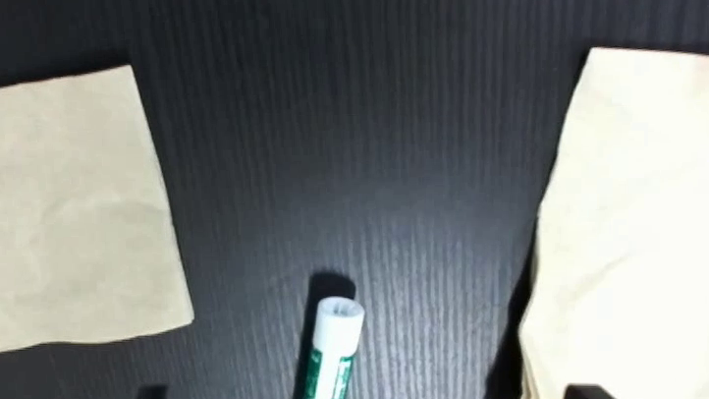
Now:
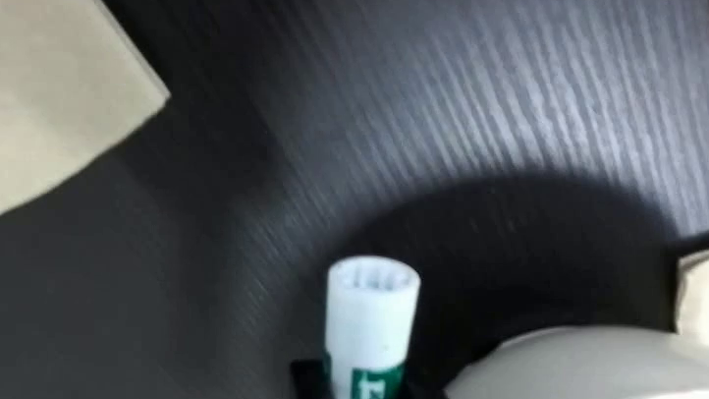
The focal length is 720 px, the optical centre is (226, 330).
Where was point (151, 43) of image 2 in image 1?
[197, 291]
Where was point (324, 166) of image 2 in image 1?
[262, 387]
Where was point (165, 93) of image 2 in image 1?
[192, 316]
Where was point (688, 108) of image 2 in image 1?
out of view
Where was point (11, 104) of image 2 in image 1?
[102, 291]
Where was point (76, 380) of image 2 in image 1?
out of view
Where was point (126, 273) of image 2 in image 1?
out of view
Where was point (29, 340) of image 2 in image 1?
out of view
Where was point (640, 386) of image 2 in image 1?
out of view
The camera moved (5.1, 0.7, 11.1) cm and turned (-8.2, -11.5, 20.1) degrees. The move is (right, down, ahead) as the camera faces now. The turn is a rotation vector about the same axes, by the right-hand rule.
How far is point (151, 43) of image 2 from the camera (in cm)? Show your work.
In image 1: (197, 291)
Lens distortion: small
With the camera's turn undone = (197, 291) rotated by (8.2, 11.5, -20.1) degrees = (310, 174)
Parallax in x = 310 - 151 = 159 px
Pixels from centre = 310 - 226 = 84 px
Depth = (focal length · move right - pixels from centre · move ahead) / parallax = (720 · 5.1 - 84 · 11.1) / 159 = (3672 - 932.4) / 159 = 2739.6 / 159 = 17.2 cm
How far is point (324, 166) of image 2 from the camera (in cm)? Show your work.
In image 1: (262, 387)
Lens distortion: small
With the camera's turn undone = (262, 387) rotated by (8.2, 11.5, -20.1) degrees = (408, 244)
Parallax in x = 408 - 324 = 84 px
Pixels from centre = 408 - 226 = 182 px
Depth = (focal length · move right - pixels from centre · move ahead) / parallax = (720 · 5.1 - 182 · 11.1) / 84 = (3672 - 2020.2) / 84 = 1651.8 / 84 = 19.7 cm
